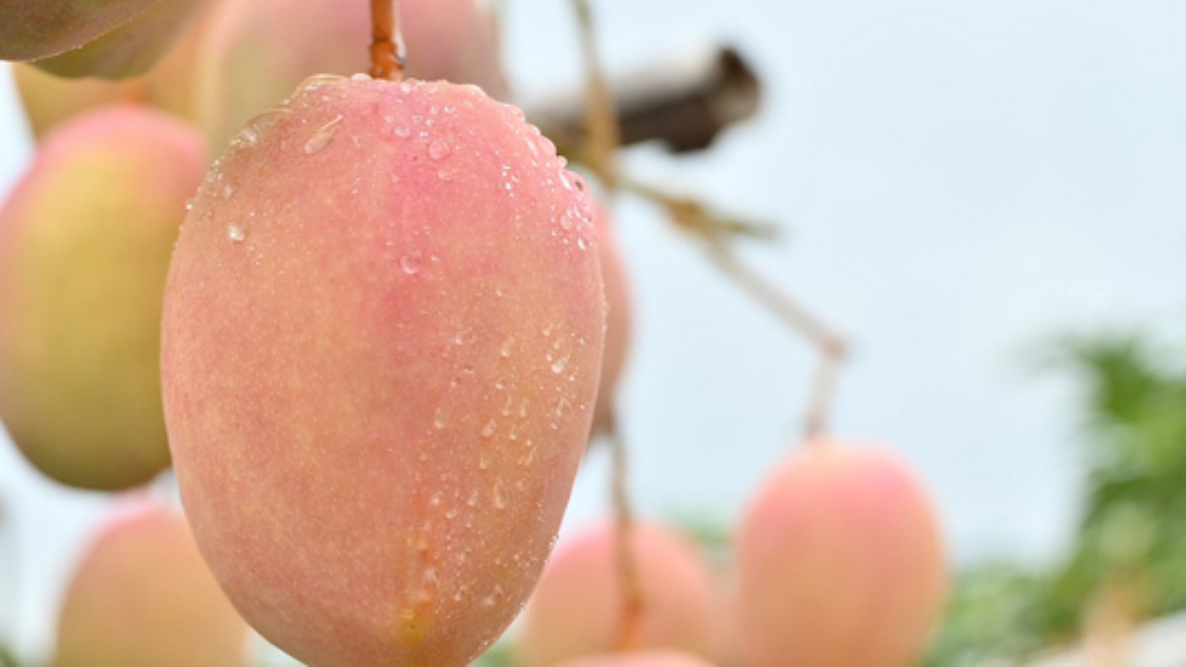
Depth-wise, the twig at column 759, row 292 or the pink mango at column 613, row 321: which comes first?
the pink mango

